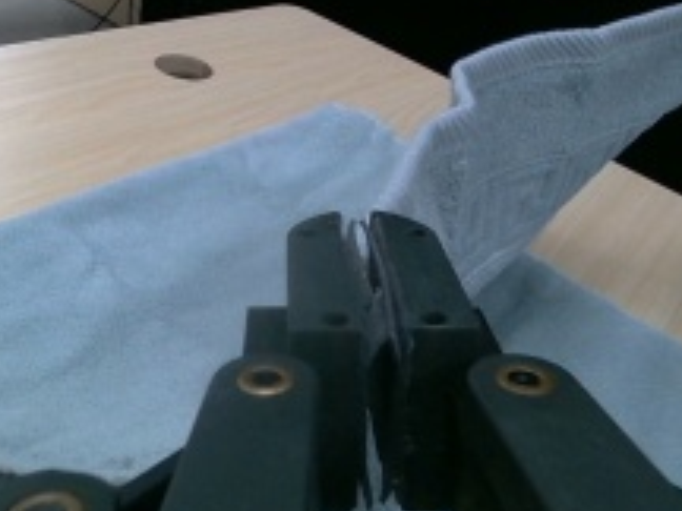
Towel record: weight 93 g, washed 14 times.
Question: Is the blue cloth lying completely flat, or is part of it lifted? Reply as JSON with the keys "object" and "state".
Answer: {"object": "blue cloth", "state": "partly lifted"}

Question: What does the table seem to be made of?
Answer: The table seems to be made of light-coloured wood or a wood-look laminate.

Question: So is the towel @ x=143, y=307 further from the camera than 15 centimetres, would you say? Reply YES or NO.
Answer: YES

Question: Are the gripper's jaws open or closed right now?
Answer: The gripper's jaws are closed, or very nearly so, with fabric pinched between them.

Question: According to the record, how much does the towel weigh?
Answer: The record gives the towel's weight as 93 g.

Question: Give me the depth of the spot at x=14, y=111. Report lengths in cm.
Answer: 43.9

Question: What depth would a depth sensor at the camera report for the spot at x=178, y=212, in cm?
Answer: 40.2

